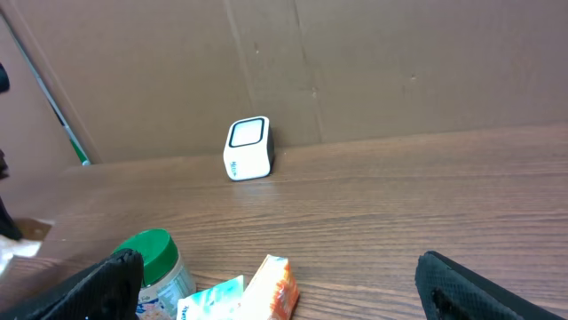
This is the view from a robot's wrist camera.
The gripper backs away from the jar at column 169, row 284 by moving to the right.
Given the location of the jar at column 169, row 284, the move that brings the teal packet at column 211, row 305 there in camera terms is 4.3 centimetres to the left, 1.9 centimetres up and 0.3 centimetres forward.
